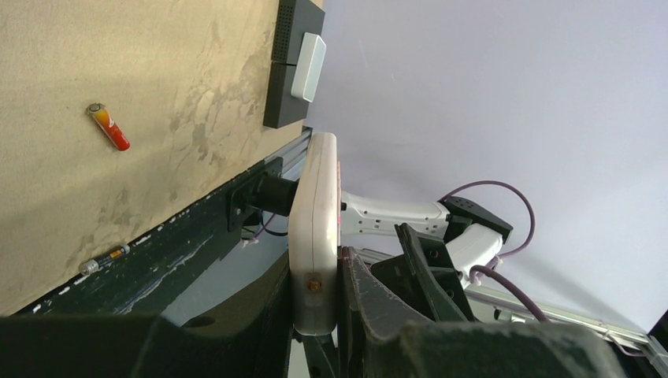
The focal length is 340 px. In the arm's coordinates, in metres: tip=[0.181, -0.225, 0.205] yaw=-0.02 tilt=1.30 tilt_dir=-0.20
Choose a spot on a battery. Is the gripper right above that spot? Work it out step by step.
Battery: pixel (96, 110)
Where the gripper would land: left of the picture
Gap right in the picture ≈ 0.069 m
Gap up in the picture ≈ -0.036 m
Picture right, in the arm's axes = (cos(yaw), sin(yaw)) = (cos(-0.02), sin(-0.02)) = (1.000, -0.020)
Picture up, in the arm's axes = (-sin(yaw), cos(yaw)) = (0.020, 1.000)
Move = gap right * picture right + gap up * picture up = 0.069 * (1.000, -0.020) + (-0.036) * (0.020, 1.000) = (0.068, -0.037) m
Target = tip + move = (0.181, -0.225) + (0.068, -0.037) = (0.249, -0.262) m
Length of the move = sqrt(0.068^2 + (-0.037)^2) = 0.077 m
Lined up (within 0.02 m)? 0.077 >= 0.02, so no
